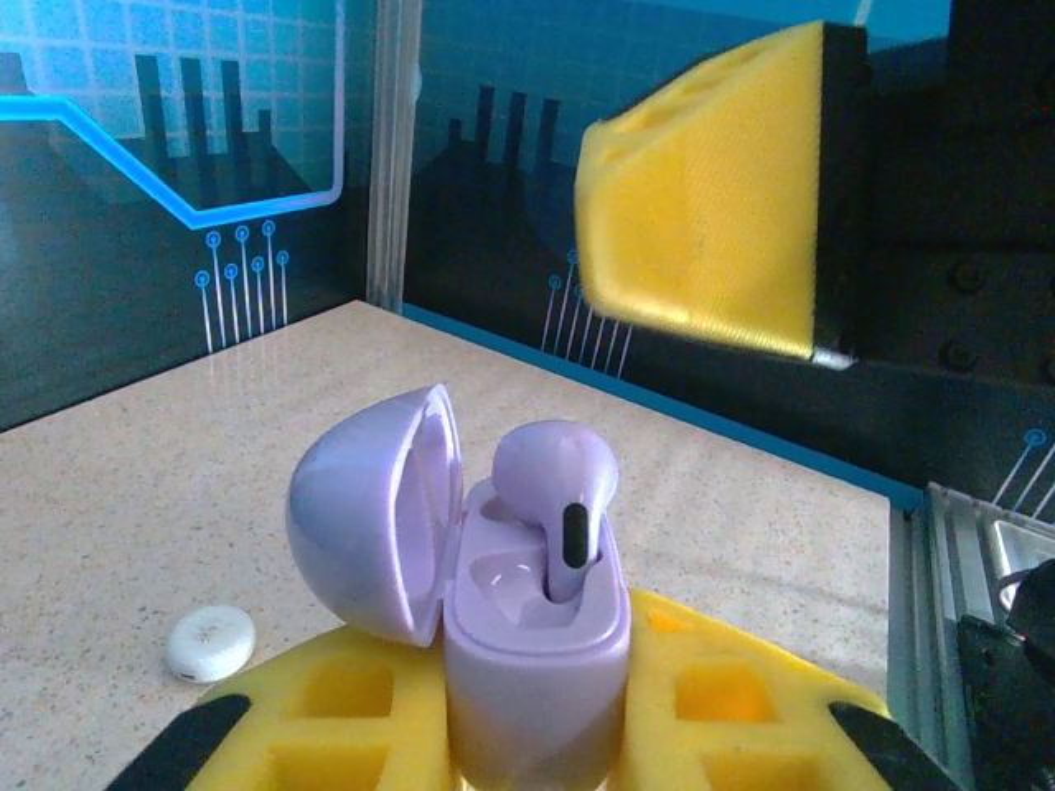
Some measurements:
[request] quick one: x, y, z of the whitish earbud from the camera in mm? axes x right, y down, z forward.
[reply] (4, 11, 89)
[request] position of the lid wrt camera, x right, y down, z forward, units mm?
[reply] (-18, 11, 74)
